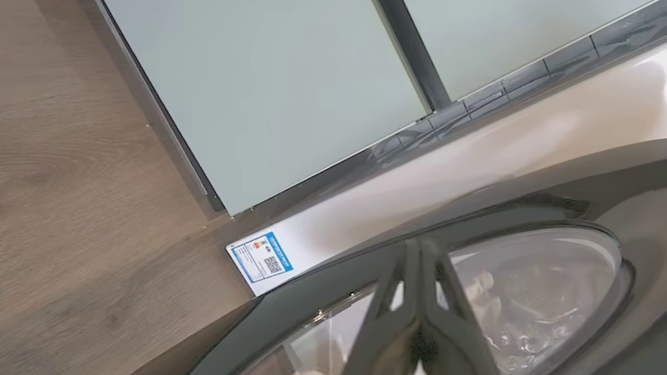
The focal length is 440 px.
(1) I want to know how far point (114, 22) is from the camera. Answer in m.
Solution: 0.72 m
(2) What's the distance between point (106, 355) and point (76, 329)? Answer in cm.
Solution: 5 cm
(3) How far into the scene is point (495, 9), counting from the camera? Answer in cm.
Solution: 39 cm
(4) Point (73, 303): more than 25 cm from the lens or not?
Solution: yes
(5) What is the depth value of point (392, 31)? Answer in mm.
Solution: 455 mm
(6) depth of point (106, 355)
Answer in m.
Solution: 0.60 m
